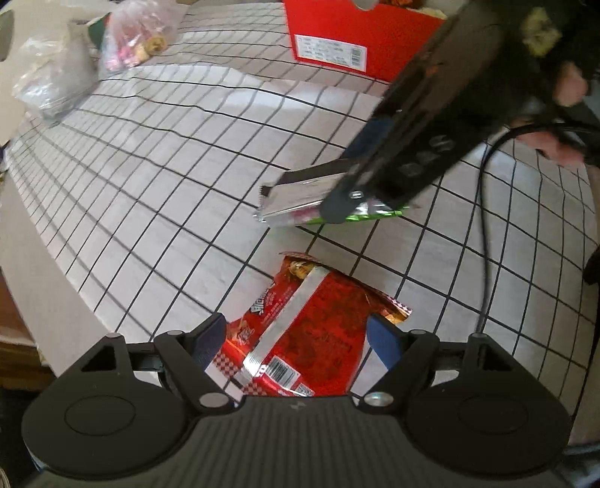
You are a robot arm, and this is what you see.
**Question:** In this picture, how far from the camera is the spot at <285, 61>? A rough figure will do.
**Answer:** 0.34 m

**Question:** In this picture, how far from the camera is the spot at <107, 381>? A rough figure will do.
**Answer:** 0.06 m

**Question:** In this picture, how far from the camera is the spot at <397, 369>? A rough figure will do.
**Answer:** 0.07 m

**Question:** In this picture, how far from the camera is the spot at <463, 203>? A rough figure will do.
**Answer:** 0.22 m

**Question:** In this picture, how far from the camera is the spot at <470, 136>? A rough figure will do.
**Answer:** 0.07 m

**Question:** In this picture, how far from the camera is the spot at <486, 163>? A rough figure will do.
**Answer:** 0.23 m

